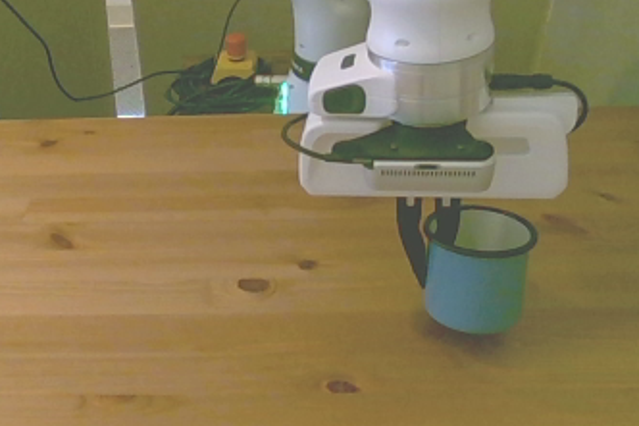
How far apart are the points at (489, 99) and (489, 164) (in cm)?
5.2
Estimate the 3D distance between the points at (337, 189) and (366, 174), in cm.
2.8
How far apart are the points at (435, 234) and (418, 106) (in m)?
0.137
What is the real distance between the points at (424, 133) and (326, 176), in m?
0.088
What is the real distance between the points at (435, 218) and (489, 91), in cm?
11.9
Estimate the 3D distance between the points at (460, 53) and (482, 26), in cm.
2.4
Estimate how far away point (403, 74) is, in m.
0.512
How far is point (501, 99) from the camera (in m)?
0.544
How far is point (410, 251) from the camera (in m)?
0.626
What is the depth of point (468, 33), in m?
0.495
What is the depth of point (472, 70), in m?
0.507
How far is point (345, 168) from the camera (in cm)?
58.9
